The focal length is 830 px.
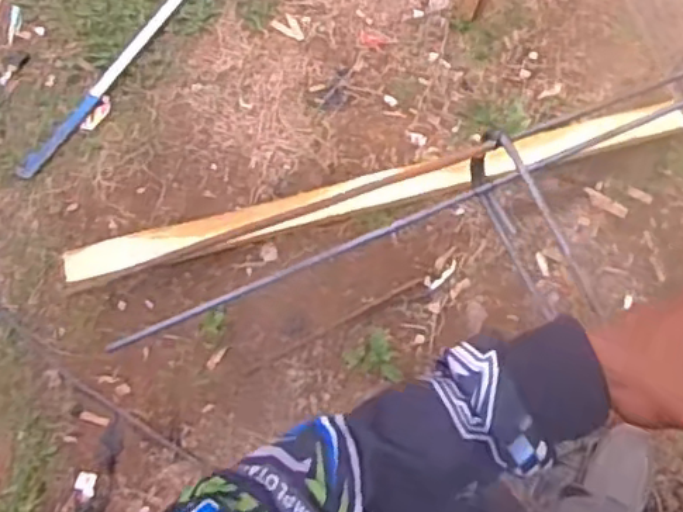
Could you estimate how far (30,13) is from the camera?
1599mm

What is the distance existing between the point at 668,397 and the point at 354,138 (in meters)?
1.11

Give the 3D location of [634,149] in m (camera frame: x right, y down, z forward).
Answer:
(0.532, -0.193, 1.462)

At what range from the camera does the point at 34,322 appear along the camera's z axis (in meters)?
1.44

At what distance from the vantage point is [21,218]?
4.898ft

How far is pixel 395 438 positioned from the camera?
0.42 m

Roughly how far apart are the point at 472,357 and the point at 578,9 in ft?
4.27

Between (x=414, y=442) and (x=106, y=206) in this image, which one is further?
(x=106, y=206)

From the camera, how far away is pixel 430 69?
1.52 metres

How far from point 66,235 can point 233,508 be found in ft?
3.77

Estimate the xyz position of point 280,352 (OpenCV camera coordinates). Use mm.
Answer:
(-98, 158, 1419)

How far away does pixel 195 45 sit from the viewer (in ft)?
5.11

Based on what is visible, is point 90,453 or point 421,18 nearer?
point 90,453

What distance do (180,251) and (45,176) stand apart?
296 millimetres

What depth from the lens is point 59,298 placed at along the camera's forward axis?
4.695 feet

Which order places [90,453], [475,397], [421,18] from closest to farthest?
1. [475,397]
2. [90,453]
3. [421,18]

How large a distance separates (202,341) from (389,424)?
1.03 meters

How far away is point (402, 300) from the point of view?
144.0cm

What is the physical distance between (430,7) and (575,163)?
413mm

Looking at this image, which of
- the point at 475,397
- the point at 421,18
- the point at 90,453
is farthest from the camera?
the point at 421,18

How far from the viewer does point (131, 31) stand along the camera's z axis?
1.58 meters

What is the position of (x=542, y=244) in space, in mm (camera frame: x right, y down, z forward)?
(361, -22, 1465)
